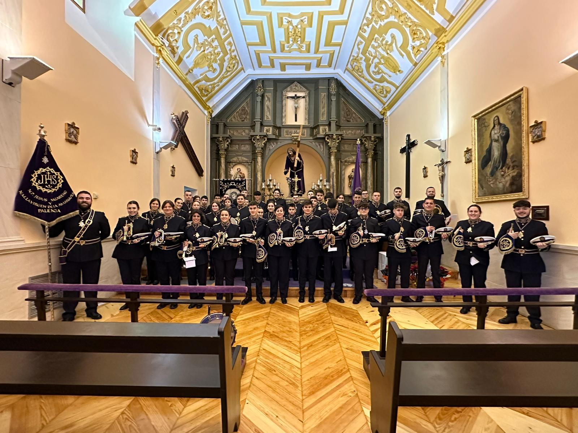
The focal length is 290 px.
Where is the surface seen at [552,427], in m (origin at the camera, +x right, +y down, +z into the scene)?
(1.91, 1.53, 2.12)

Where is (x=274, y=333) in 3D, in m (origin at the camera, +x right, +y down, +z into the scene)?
(-0.19, 1.51, 3.76)

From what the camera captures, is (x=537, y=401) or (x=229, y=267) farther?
(x=229, y=267)

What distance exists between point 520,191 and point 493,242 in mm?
1096

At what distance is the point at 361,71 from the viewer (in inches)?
415

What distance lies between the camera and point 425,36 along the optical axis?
726cm

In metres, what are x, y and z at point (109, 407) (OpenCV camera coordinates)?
(-1.44, 1.53, 2.35)

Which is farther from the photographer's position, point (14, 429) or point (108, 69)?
point (108, 69)

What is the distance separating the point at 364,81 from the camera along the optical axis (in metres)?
11.0

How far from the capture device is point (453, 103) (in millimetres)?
6594

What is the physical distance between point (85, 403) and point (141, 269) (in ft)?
10.1

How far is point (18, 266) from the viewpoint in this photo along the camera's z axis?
12.0 feet

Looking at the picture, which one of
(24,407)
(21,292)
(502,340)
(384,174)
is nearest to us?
(502,340)

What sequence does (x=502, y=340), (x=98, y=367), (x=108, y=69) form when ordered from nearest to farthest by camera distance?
(x=502, y=340), (x=98, y=367), (x=108, y=69)

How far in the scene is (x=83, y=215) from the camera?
4320 millimetres

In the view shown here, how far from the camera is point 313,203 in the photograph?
21.9 feet

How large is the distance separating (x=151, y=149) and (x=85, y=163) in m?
2.37

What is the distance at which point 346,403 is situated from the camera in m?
2.40

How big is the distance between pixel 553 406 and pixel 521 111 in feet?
15.1

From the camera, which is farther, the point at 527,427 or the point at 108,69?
the point at 108,69

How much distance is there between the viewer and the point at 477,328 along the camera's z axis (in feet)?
7.79

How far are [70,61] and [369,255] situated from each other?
5756 millimetres

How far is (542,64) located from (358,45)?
6.78m
